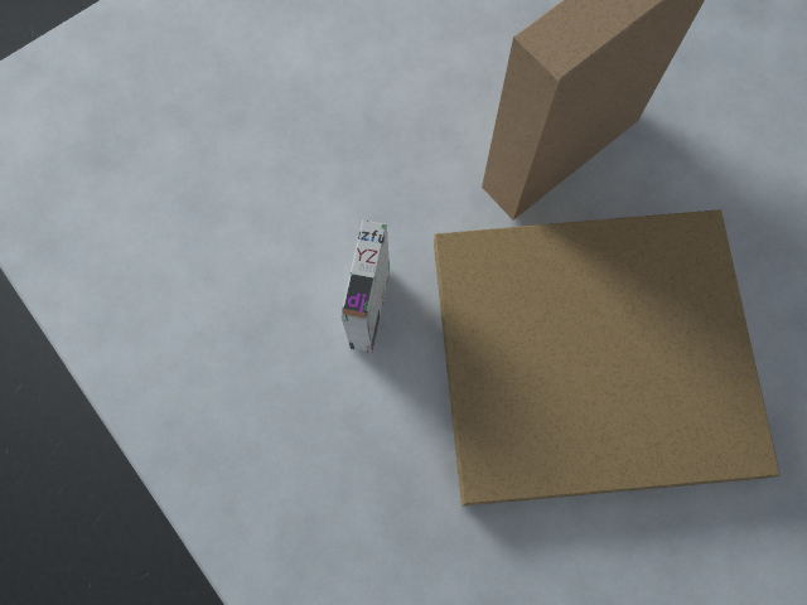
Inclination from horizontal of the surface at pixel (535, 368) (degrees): 0
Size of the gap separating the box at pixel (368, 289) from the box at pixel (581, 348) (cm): 3
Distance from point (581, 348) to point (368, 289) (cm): 14
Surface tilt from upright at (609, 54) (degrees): 0
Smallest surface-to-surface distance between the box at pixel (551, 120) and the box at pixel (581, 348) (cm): 1
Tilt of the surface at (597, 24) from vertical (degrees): 90
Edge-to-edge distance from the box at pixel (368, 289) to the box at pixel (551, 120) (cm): 8
